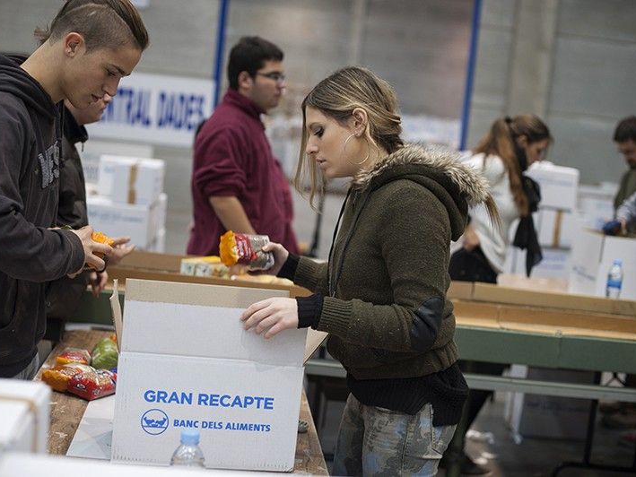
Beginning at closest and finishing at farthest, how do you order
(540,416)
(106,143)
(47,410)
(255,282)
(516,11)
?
1. (47,410)
2. (255,282)
3. (540,416)
4. (106,143)
5. (516,11)

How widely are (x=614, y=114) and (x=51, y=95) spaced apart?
712cm

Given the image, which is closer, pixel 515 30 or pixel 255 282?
pixel 255 282

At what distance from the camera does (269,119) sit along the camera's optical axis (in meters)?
7.98

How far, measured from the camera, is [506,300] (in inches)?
133

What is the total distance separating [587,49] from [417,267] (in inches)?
272

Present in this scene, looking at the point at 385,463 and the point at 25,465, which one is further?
the point at 385,463

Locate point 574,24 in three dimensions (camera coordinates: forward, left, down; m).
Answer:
(8.00, -2.28, -1.90)

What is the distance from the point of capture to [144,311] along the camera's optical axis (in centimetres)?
168

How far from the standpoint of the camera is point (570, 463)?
4044 mm

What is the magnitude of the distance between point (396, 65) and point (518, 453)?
15.8 feet

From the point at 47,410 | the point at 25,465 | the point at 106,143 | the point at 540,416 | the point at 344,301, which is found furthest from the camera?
the point at 106,143

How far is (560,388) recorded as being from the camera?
3364 mm

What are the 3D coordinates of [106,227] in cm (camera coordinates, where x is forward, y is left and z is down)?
(491, 116, -6)

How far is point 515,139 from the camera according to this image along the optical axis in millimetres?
4297

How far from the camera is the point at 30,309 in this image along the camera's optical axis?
73.2 inches

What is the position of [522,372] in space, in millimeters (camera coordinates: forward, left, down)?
(5141, -1169, 767)

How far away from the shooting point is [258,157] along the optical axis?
11.8 feet

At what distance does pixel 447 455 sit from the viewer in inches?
138

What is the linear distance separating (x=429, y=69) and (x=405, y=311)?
7.09 metres

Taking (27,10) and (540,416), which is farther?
(27,10)

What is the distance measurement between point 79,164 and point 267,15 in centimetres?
568

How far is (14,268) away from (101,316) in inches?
55.9
